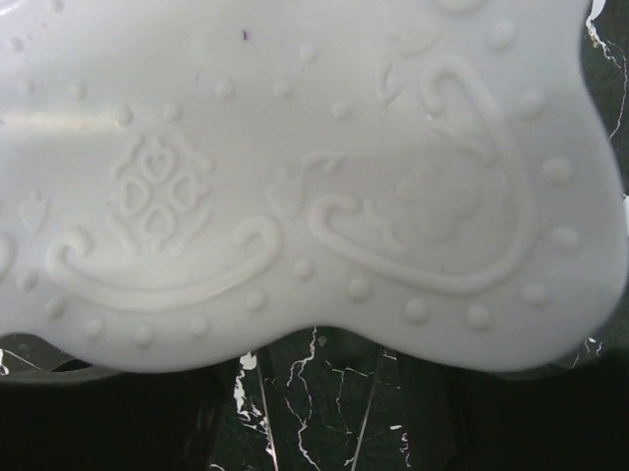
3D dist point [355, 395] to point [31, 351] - 19.0 cm
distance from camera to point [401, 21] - 5.3 cm
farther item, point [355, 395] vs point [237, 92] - Point [355, 395]
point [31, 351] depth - 25.6 cm
